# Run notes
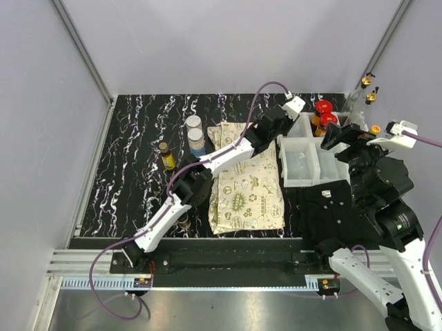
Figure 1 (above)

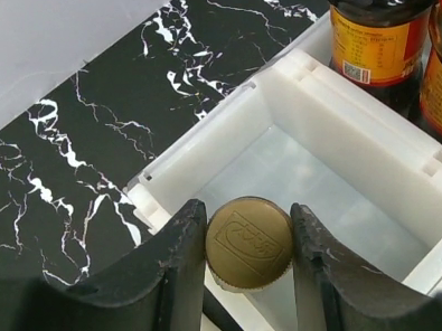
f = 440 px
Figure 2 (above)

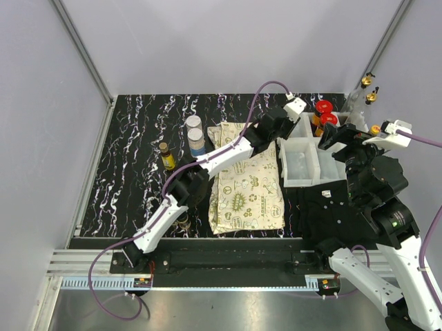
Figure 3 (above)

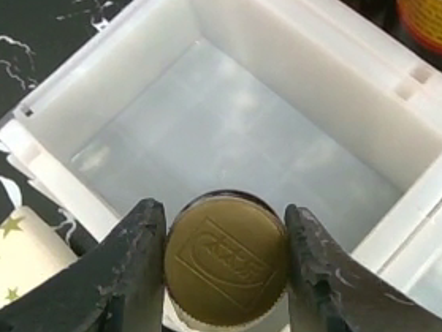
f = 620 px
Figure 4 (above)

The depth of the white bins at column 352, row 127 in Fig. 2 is 22.6 cm.
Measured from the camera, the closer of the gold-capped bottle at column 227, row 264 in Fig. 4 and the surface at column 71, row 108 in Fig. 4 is the gold-capped bottle at column 227, row 264 in Fig. 4.
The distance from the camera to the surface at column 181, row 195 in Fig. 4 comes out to 30.4 cm.
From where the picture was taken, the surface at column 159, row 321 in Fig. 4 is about 13.2 cm away.
